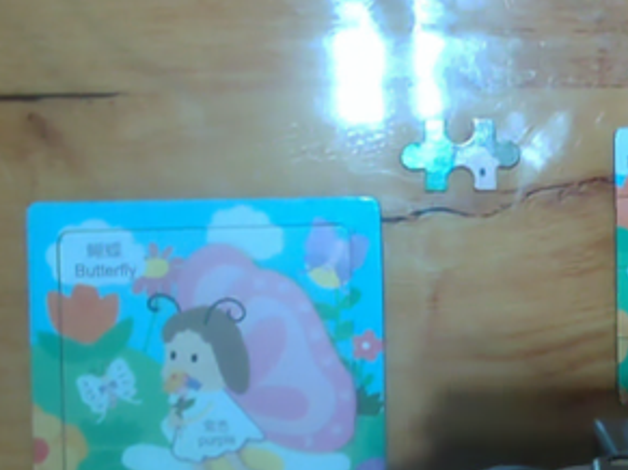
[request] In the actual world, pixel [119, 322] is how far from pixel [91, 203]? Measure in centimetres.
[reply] 5.2 cm
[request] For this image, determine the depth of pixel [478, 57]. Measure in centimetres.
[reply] 41.6 cm
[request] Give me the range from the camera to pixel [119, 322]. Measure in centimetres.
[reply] 43.6 cm
